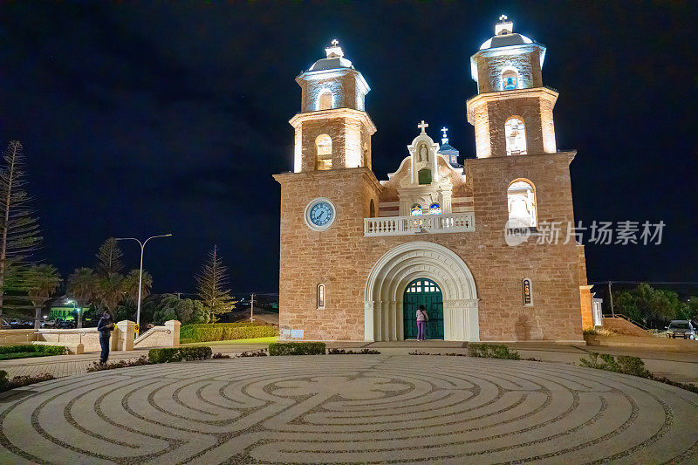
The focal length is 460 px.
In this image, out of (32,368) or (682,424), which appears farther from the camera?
(32,368)

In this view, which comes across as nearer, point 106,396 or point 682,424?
point 682,424

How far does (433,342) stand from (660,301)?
156ft

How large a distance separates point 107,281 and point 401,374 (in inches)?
1570

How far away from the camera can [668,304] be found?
176 ft

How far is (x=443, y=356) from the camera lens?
13555 millimetres

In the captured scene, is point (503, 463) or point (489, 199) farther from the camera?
point (489, 199)

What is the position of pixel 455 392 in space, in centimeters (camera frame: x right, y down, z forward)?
(175, 263, 759)

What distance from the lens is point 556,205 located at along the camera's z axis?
63.0 ft

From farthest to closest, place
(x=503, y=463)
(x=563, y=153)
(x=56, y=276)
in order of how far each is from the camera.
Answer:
(x=56, y=276)
(x=563, y=153)
(x=503, y=463)

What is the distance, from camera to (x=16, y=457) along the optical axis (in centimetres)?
445

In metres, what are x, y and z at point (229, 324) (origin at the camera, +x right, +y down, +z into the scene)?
(-7.36, 5.71, 28.41)

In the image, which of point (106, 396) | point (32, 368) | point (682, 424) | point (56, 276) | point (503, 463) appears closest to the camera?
point (503, 463)

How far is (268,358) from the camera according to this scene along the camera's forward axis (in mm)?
13703

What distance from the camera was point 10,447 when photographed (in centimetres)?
480

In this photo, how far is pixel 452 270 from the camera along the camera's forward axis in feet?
65.6

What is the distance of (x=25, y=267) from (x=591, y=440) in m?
28.5

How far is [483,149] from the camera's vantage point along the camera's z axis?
2062 cm

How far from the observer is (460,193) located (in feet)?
78.7

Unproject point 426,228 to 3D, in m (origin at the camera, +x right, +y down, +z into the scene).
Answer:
(3.43, -0.19, 20.41)

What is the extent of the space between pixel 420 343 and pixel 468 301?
271cm

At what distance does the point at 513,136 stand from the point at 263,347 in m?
16.0

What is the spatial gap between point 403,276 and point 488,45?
11.4 metres
